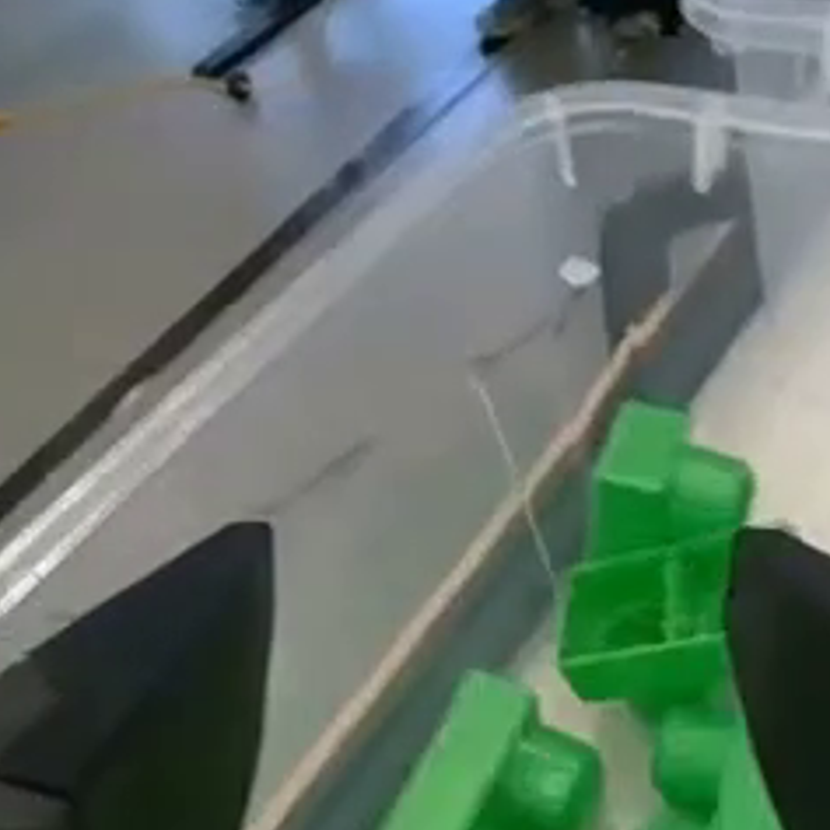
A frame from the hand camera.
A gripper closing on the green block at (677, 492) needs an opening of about 4.0 cm.
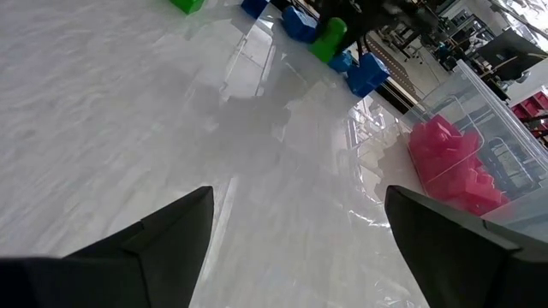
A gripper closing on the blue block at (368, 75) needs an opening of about 6.9 cm.
